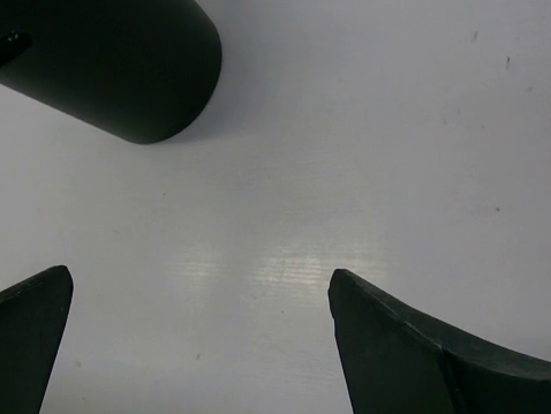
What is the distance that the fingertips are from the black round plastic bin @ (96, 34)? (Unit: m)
0.277 m, roughly.
